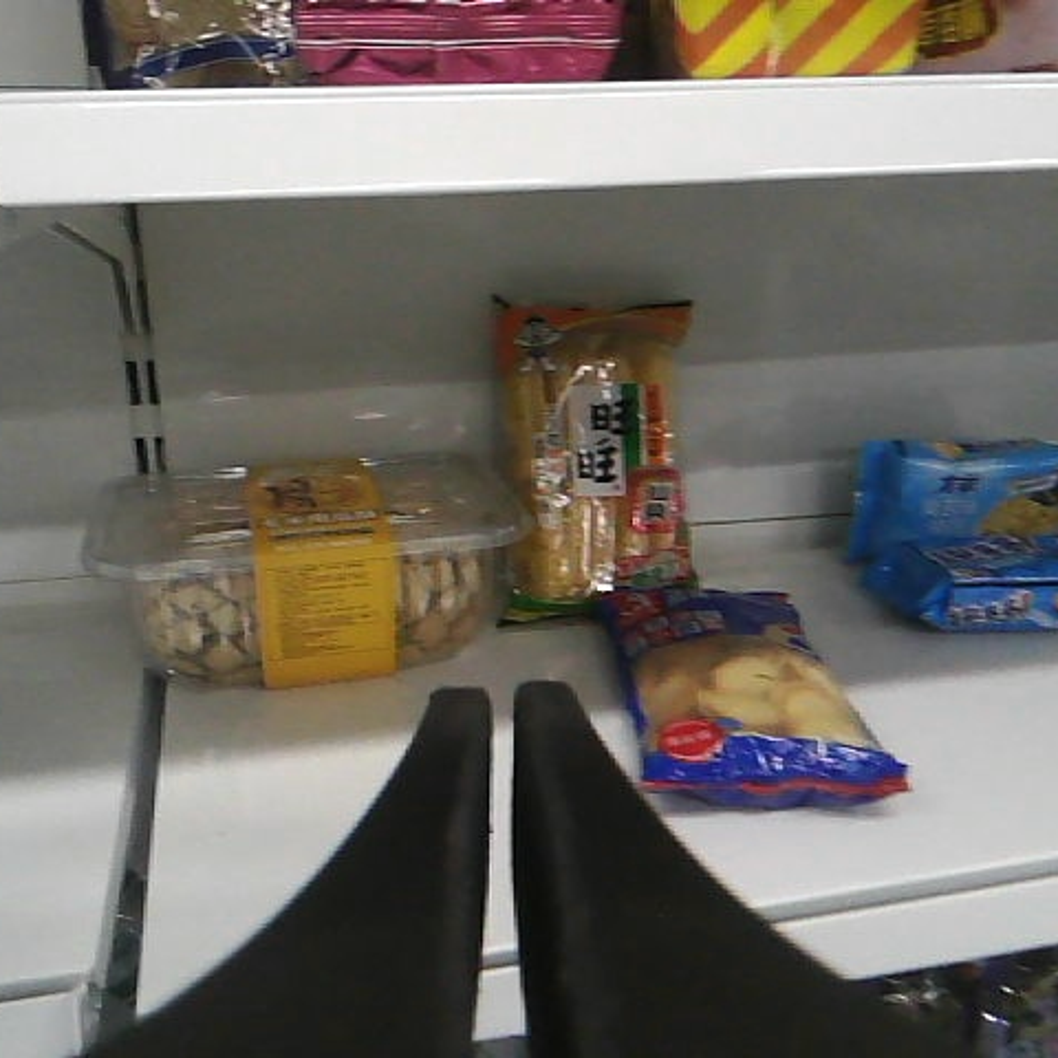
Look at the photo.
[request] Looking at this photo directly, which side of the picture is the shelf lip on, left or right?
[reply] left
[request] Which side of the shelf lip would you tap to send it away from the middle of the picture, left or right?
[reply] right
